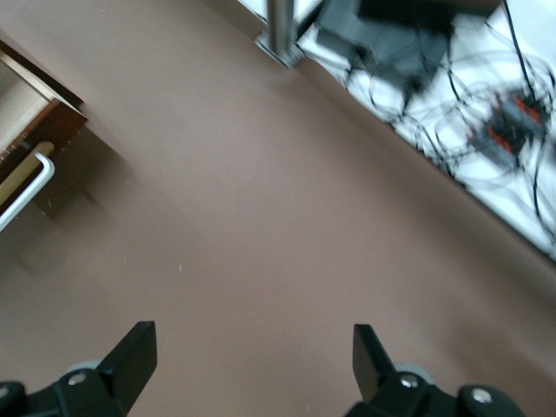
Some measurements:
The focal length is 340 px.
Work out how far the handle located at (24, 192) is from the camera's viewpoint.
48.8 cm.
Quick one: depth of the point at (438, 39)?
59.5 cm.
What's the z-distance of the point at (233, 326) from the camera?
60.1 cm.
